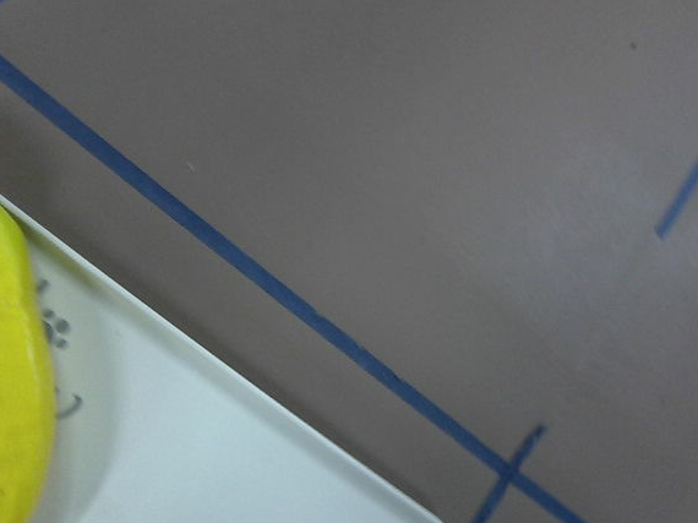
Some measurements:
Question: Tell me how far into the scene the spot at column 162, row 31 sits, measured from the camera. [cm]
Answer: approximately 30.6 cm

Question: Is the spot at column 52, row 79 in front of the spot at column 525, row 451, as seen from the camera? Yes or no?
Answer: yes

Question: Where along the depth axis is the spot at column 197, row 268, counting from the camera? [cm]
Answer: approximately 30.4 cm

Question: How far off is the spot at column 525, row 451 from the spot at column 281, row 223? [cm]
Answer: approximately 21.3 cm

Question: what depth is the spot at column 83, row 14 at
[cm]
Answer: approximately 29.4 cm

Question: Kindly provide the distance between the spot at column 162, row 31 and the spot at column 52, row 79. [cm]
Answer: approximately 6.2 cm

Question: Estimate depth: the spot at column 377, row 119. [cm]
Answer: approximately 34.4 cm

